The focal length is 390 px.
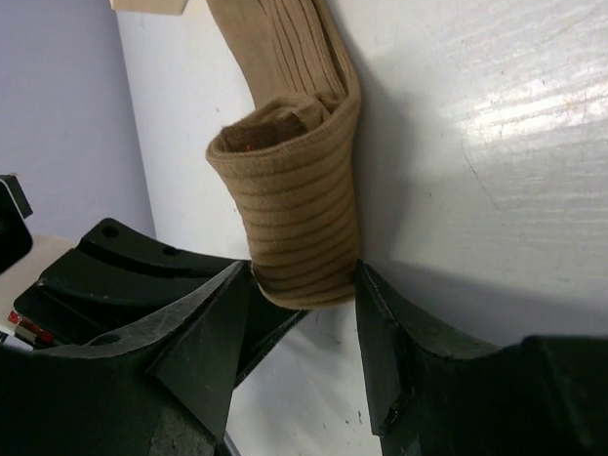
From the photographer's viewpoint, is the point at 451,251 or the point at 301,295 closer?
the point at 451,251

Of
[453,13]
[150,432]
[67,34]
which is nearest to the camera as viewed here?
[150,432]

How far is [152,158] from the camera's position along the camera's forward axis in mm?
612

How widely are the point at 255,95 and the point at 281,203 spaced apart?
0.087m

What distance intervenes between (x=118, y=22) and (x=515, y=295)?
813mm

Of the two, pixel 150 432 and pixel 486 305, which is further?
pixel 486 305

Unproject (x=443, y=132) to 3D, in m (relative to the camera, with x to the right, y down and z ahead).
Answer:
(0.041, -0.028, 0.111)

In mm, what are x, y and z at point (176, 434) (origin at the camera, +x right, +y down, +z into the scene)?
(-26, 41, 77)

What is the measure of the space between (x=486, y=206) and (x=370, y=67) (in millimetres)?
65

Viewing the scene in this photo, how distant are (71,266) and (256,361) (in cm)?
9.4

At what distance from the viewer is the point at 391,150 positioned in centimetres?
13.2

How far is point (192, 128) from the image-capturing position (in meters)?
0.361

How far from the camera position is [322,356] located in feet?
0.678

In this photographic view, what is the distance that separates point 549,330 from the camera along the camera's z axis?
0.306ft

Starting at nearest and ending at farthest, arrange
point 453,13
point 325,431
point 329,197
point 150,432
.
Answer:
point 150,432
point 453,13
point 329,197
point 325,431

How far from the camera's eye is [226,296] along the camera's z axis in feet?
0.378

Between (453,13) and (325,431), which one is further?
(325,431)

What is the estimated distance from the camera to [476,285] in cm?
11.0

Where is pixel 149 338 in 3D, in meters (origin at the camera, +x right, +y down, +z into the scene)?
(-0.031, 0.022, 0.078)

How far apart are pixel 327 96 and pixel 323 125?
26 millimetres

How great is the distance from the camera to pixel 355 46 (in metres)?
0.139

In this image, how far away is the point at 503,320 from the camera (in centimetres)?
10.5

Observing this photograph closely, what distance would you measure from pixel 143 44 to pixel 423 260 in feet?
1.727
